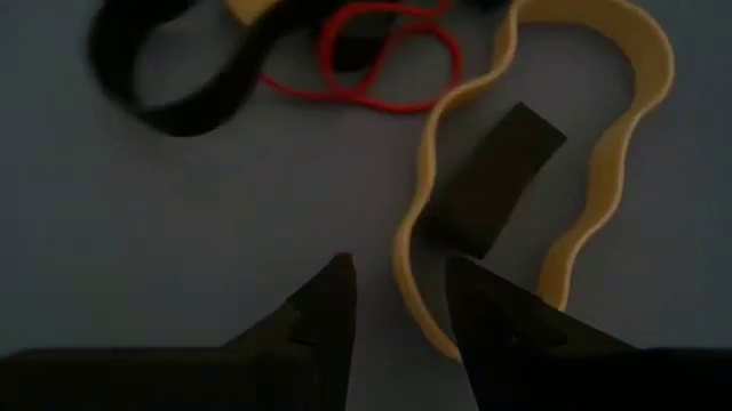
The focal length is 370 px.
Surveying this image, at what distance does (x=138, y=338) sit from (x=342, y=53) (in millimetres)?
111

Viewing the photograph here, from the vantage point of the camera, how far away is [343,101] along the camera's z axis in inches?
5.19

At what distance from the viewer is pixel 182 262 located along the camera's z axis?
0.374 feet

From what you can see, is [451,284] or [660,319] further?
[660,319]

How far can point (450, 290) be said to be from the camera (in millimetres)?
101

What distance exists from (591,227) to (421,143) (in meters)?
0.07

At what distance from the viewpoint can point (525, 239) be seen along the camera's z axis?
13.3 centimetres

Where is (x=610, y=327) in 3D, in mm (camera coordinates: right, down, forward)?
(87, 43, 132)

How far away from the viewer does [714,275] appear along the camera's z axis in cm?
14.2

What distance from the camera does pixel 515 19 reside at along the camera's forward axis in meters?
0.14

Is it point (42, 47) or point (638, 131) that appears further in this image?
point (638, 131)

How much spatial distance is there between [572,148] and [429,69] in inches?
2.50

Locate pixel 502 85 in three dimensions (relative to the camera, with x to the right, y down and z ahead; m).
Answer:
(0.052, -0.048, 0.143)

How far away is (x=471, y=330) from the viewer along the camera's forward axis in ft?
0.28

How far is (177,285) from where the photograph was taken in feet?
0.37

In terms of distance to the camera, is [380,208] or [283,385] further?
[380,208]

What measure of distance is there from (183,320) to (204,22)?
101 mm
